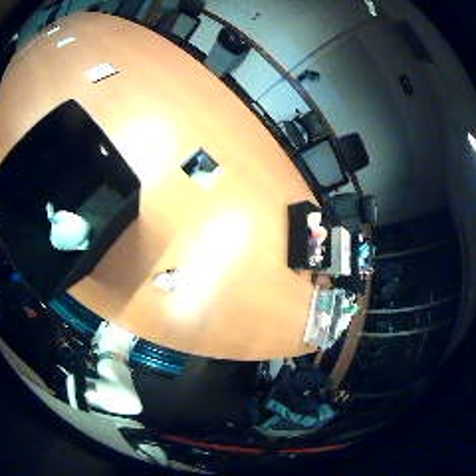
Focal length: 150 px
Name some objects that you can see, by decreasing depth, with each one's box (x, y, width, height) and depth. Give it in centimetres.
- black office chair: [280, 111, 49, 40], 217.0 cm
- black monitor: [299, 141, 48, 47], 121.9 cm
- black office chair: [335, 133, 34, 40], 81.2 cm
- small dark square object: [182, 149, 36, 28], 65.5 cm
- small white object: [153, 270, 25, 22], 41.7 cm

